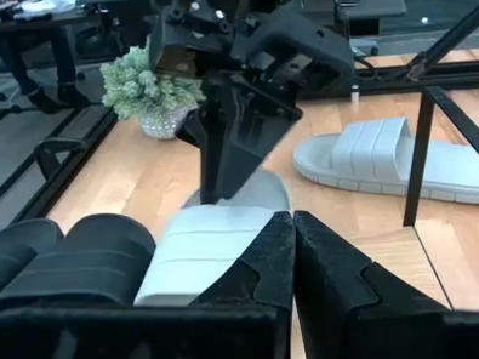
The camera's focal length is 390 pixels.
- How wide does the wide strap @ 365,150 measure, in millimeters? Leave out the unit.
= 73
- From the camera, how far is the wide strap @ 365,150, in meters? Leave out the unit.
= 0.445
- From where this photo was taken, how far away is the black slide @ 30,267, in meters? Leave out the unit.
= 0.285
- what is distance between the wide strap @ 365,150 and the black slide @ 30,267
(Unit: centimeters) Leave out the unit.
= 34.1
